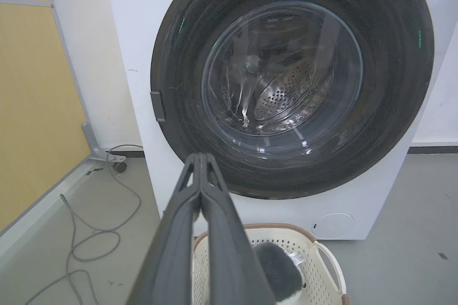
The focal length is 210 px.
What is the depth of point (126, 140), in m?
1.157
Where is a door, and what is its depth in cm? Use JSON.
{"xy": [398, 106], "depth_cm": 35.8}
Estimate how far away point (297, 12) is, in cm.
35.7
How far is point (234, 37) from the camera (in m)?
0.393
